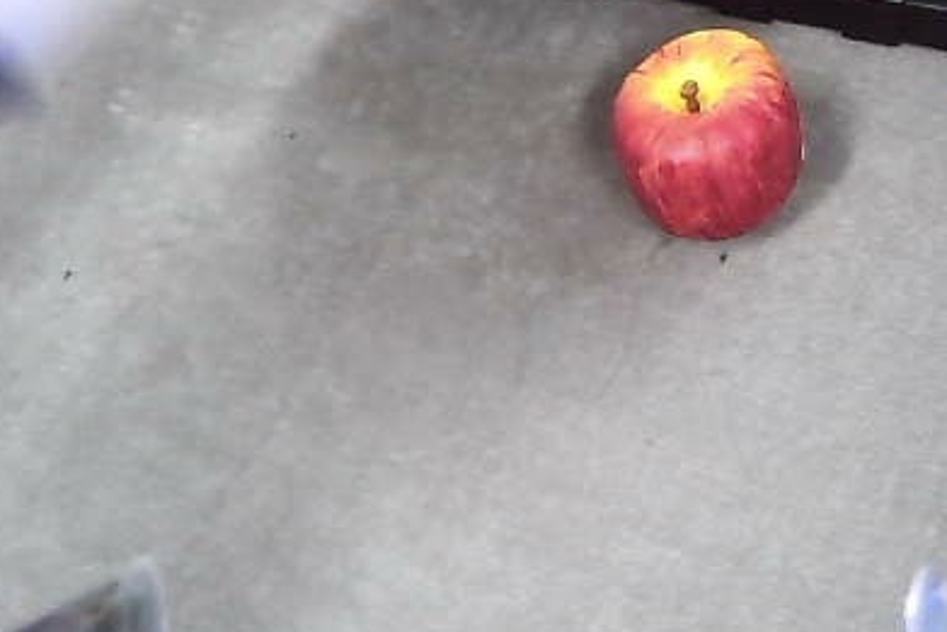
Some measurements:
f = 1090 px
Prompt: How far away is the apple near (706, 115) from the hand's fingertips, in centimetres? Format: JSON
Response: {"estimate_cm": 28.4}

